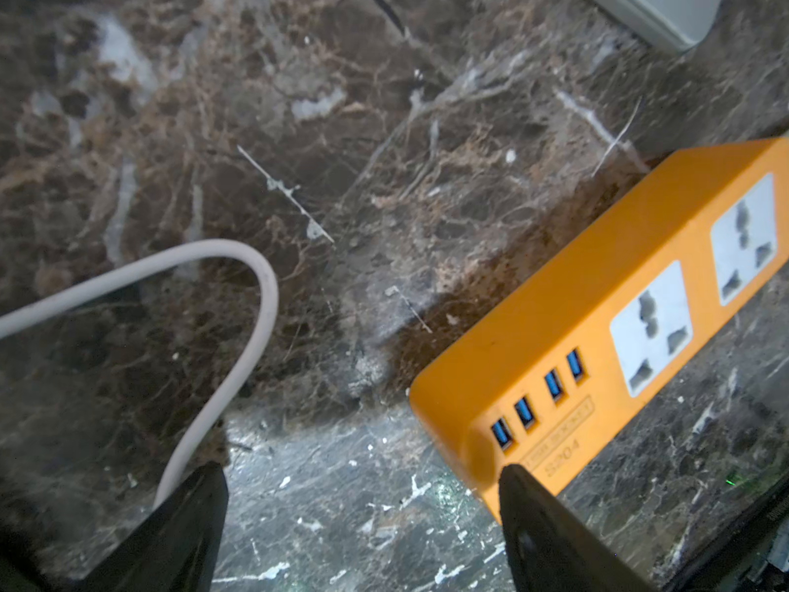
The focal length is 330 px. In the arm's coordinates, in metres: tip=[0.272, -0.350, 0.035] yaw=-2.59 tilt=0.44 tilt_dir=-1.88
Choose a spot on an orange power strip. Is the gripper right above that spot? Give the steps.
Orange power strip: pixel (532, 391)
Going straight down, the gripper lands at: (337, 438)
Error right in the image ≈ 0.051 m
Error up in the image ≈ 0.022 m
Image right, in the arm's axes = (cos(yaw), sin(yaw)) = (cos(-2.59), sin(-2.59)) = (-0.852, -0.524)
Image up, in the arm's axes = (-sin(yaw), cos(yaw)) = (0.524, -0.852)
Move = error right × image right + error up × image up = 0.051 × (-0.852, -0.524) + 0.022 × (0.524, -0.852) = (-0.032, -0.045) m
Goal = tip + move = (0.272, -0.350) + (-0.032, -0.045) = (0.240, -0.395) m
Length of the move = √((-0.032)² + (-0.045)²) = 0.055 m
Lined up (within 0.02 m)? 0.055 ≥ 0.02, so no
